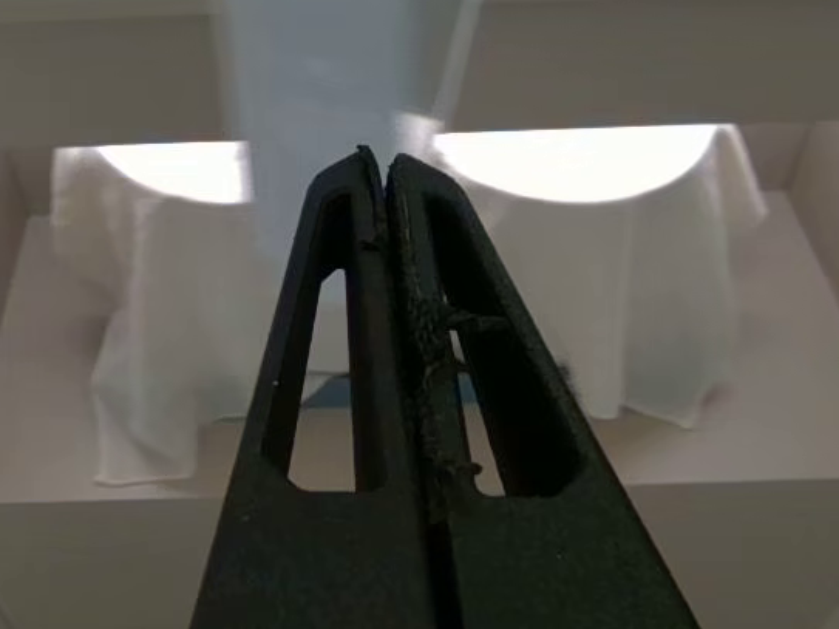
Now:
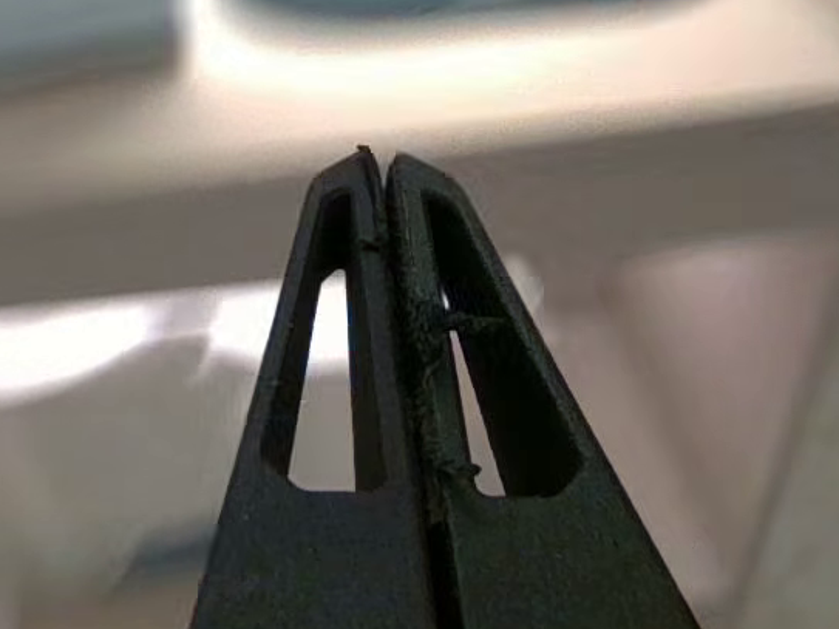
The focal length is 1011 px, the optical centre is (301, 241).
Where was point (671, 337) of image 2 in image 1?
out of view
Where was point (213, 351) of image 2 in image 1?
hidden
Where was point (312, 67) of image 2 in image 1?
out of view
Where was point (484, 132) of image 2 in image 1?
out of view
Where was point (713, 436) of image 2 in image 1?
out of view
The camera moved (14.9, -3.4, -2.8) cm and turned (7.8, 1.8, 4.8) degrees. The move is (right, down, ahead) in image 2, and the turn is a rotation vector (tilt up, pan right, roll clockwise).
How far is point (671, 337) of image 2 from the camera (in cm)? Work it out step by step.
In image 1: out of view, so can't triangulate
Depth by eye ~ 90.1 cm
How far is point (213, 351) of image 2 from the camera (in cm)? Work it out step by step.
In image 1: hidden, so can't triangulate
Depth by eye ~ 77.0 cm
